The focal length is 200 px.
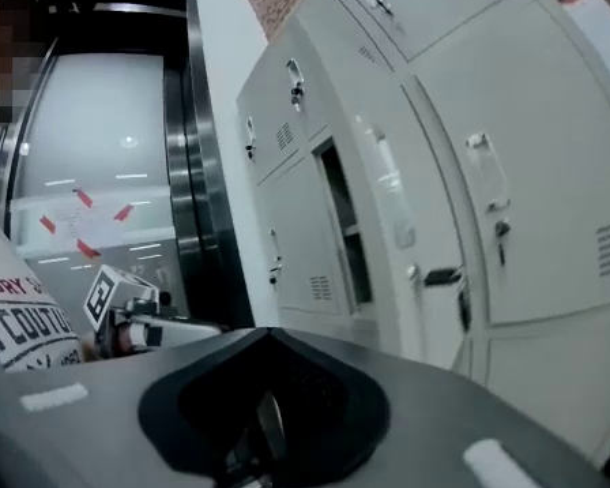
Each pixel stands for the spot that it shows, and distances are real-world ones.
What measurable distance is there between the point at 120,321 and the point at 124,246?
66.6 cm

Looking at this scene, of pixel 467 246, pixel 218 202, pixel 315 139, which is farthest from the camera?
pixel 218 202

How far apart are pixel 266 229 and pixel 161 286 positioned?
0.483 meters

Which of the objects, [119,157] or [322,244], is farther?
[119,157]

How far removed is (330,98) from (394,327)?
0.600ft

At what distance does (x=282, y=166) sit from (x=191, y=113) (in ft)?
1.713

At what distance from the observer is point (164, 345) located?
0.162 metres

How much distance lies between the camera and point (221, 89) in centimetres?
77.1

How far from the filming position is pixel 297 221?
59.2 centimetres

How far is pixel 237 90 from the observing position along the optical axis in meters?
0.829

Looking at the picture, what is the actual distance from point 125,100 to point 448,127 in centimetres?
128.2

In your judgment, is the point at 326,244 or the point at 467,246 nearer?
the point at 467,246

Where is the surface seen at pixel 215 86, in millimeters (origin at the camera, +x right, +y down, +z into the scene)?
(-404, -743, 755)

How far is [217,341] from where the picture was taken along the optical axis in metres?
0.090

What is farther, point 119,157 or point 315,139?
point 119,157

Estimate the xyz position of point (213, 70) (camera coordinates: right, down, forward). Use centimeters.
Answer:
(-43.8, -87.0, 76.2)

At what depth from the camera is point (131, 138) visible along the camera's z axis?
666 mm

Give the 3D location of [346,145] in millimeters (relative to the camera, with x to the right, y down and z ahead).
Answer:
(33, -74, 147)

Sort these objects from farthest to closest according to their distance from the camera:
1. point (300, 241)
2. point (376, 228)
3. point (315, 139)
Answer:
1. point (300, 241)
2. point (315, 139)
3. point (376, 228)

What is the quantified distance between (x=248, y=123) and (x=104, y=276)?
74.4 centimetres

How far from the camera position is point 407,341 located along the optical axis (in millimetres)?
142

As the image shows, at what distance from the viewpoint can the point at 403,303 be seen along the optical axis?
0.143 meters

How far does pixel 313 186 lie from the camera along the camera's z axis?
0.521 meters
